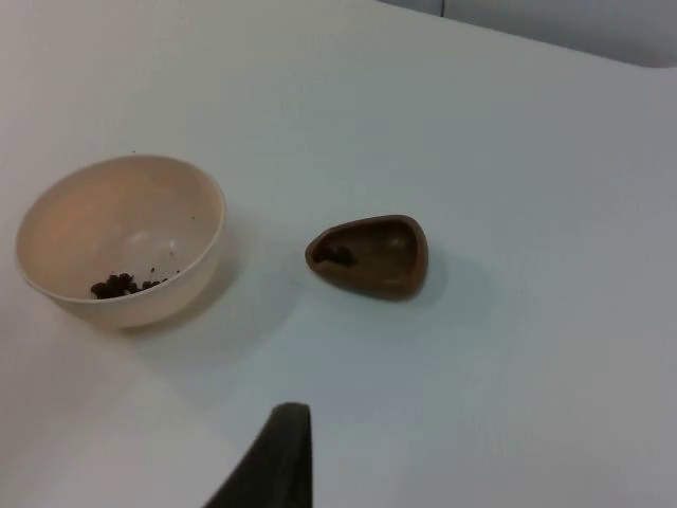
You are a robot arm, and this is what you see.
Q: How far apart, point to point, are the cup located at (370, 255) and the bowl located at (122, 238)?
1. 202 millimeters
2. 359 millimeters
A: 1
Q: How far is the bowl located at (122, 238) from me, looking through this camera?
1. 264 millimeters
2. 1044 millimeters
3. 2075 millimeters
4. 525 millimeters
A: 4
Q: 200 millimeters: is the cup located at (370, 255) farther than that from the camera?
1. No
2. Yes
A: 2
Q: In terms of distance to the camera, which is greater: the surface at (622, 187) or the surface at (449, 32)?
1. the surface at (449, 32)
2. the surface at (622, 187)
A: 1
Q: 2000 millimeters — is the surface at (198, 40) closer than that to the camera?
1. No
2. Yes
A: 2
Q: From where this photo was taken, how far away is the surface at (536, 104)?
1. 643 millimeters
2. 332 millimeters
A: 1
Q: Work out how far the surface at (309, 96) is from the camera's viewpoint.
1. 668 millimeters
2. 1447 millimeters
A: 1
